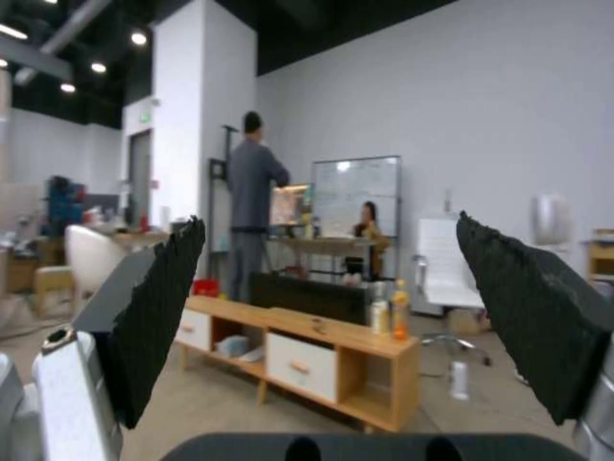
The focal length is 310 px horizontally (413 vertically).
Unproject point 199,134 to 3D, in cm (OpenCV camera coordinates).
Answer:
(-143.2, -94.9, 414.9)

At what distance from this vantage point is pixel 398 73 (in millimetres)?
4625

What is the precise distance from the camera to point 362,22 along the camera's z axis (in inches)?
194.48

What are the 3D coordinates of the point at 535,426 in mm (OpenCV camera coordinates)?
(1244, 806, 1698)

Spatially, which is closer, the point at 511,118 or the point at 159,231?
the point at 159,231

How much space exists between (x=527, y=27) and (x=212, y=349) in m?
4.374

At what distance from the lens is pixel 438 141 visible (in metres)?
4.283

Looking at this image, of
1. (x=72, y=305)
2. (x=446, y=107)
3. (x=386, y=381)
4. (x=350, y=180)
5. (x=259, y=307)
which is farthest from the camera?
(x=350, y=180)

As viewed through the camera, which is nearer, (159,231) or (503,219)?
(159,231)

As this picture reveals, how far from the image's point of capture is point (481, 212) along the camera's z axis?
155.02 inches

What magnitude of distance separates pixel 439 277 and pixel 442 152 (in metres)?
1.916

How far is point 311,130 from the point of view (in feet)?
17.940

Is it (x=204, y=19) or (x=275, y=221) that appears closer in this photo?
(x=275, y=221)

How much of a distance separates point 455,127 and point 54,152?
6811 mm

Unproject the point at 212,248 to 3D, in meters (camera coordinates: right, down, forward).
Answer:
(-1.270, 0.181, 4.149)

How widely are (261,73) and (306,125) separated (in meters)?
1.370

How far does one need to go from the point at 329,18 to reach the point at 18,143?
558.6 centimetres

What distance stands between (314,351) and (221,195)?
10.432 feet

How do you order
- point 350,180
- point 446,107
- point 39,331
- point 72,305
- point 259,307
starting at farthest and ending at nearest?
point 350,180, point 446,107, point 72,305, point 39,331, point 259,307

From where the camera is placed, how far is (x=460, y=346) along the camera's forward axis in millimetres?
2868

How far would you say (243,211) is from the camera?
9.427 ft

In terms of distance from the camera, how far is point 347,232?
9.874ft

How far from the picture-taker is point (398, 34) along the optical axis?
464.0 centimetres
